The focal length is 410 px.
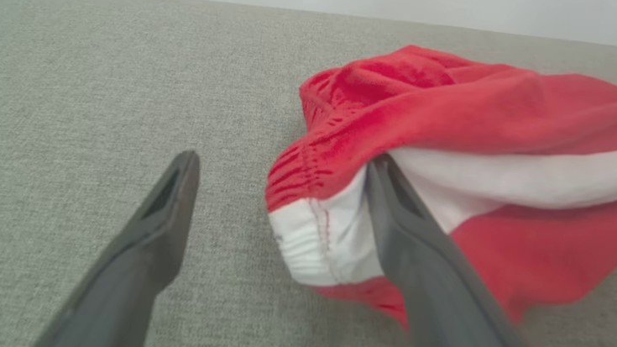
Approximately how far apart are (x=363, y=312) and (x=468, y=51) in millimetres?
249

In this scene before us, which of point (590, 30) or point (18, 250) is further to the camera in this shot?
point (590, 30)

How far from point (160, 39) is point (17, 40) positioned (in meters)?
0.100

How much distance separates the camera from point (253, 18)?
1.093 ft

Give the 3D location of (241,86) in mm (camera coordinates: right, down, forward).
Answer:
(-41, -53, 244)

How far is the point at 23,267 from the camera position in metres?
0.147

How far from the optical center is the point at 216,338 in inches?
5.61

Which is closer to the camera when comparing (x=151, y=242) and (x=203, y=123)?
(x=151, y=242)

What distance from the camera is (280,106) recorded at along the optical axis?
0.235 m

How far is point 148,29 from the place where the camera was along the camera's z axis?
0.965 ft

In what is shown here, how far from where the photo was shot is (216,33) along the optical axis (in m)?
0.300

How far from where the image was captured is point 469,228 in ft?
0.453

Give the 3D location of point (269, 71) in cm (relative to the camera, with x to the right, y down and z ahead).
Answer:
(-2.6, -6.6, 26.2)

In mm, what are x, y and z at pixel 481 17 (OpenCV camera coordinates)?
(235, -213, 559)

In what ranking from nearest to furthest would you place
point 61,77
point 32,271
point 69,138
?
point 32,271
point 69,138
point 61,77

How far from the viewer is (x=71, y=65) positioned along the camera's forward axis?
244mm

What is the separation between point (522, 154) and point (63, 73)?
0.811 feet

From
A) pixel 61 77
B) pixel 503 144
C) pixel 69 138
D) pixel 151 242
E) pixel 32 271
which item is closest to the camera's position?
pixel 151 242

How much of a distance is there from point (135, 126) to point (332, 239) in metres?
0.144

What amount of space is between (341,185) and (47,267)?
0.397 ft

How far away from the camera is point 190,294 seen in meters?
0.151

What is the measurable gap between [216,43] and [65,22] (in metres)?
0.123

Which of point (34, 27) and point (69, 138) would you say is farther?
point (34, 27)
